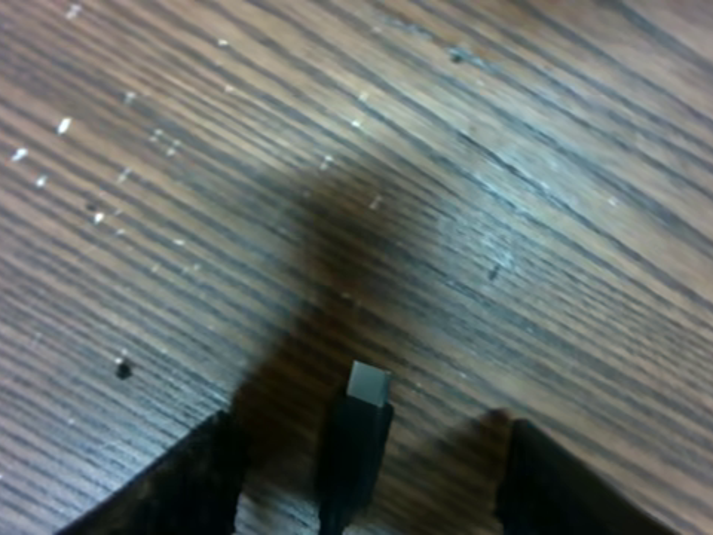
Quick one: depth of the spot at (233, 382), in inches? About 4.0 in.
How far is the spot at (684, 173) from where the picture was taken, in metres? About 0.098 m.
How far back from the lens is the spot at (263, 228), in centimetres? About 10.1 cm.
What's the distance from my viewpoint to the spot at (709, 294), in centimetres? About 9.9 cm.
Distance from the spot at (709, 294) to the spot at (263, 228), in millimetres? About 96 mm.
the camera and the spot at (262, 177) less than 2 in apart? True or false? False.
